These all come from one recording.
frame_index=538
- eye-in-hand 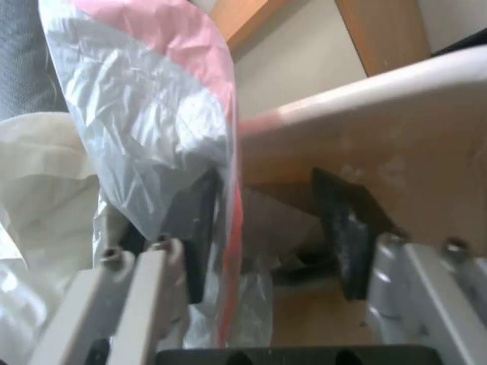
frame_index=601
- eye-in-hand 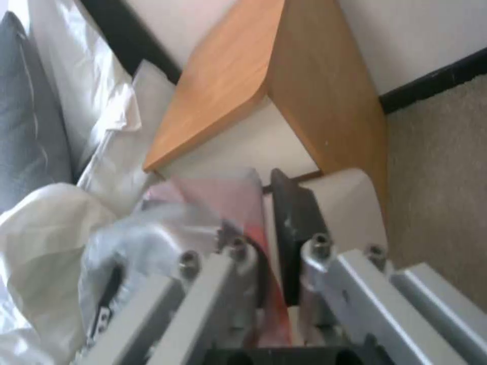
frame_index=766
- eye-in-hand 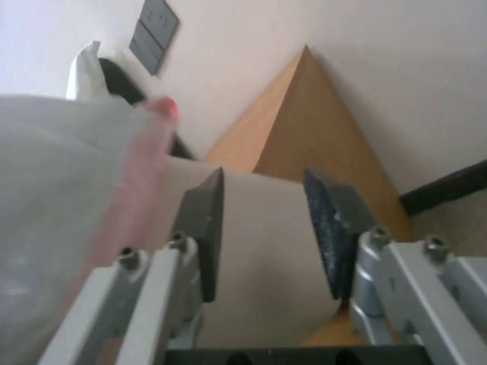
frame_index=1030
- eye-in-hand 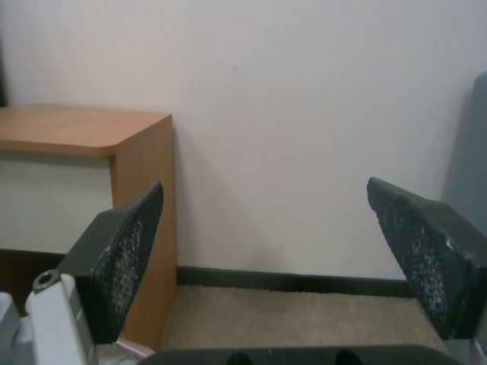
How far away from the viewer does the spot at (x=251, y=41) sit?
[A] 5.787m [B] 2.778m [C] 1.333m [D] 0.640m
D
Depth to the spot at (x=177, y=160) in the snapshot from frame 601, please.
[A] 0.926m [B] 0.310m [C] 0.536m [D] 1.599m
C
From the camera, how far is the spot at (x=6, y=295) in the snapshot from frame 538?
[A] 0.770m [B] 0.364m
B
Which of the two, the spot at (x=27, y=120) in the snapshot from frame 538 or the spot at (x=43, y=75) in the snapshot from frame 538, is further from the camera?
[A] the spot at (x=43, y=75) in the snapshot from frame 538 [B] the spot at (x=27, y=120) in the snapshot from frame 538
A
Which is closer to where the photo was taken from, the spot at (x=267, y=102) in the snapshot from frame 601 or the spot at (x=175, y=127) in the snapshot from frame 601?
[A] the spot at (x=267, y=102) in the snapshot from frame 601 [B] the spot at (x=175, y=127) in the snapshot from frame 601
A
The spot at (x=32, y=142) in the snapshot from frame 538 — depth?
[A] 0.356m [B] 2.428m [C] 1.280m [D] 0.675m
A
